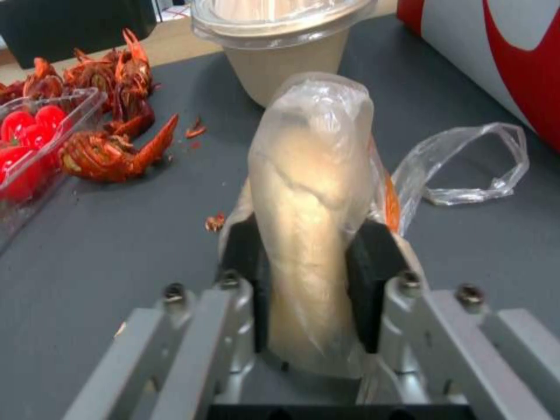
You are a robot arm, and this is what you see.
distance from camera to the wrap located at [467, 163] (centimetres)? 15.8
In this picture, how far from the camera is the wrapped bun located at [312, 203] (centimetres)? 9.4
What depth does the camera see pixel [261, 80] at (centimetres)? 21.2
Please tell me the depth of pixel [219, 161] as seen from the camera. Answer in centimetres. 21.4
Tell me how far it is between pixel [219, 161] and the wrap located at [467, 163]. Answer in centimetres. 16.2
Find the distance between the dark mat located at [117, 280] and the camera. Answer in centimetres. 15.2
